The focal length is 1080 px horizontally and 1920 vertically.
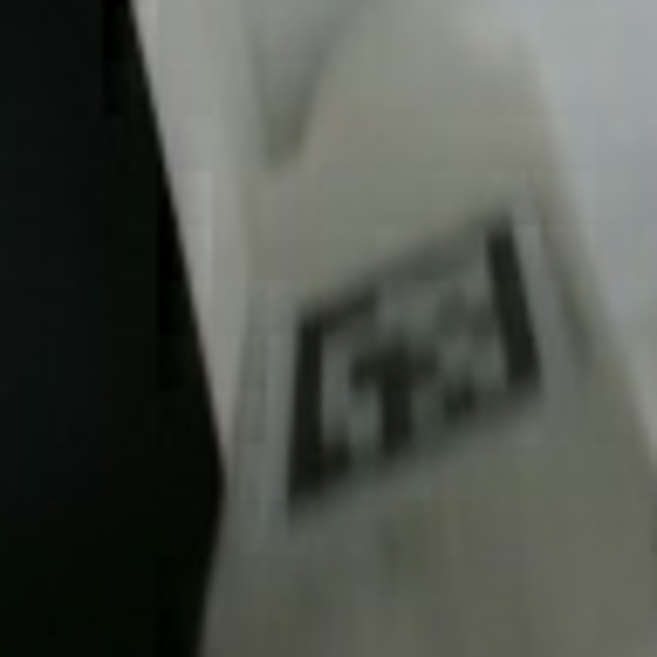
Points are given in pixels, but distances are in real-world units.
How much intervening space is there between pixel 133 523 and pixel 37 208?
30 millimetres

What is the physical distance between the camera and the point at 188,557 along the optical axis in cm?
16.7

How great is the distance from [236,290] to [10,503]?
0.054m

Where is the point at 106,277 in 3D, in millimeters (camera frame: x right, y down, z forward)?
(-31, -4, 156)

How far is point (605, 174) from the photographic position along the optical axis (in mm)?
149

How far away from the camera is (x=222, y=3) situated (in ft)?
0.444

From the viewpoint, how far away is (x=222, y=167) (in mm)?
124

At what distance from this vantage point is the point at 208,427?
0.162m

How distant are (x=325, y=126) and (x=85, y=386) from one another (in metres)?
0.045

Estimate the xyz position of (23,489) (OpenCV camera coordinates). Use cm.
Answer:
(-4.4, 1.3, 16.4)

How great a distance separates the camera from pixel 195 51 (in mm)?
121

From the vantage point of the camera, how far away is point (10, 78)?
15.0 centimetres

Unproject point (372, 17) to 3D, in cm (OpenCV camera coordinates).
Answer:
(0.6, -2.3, 14.3)

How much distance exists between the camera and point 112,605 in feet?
0.555

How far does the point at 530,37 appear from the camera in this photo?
145mm

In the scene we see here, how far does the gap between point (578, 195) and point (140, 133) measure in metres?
0.061

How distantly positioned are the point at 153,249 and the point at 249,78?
22 millimetres
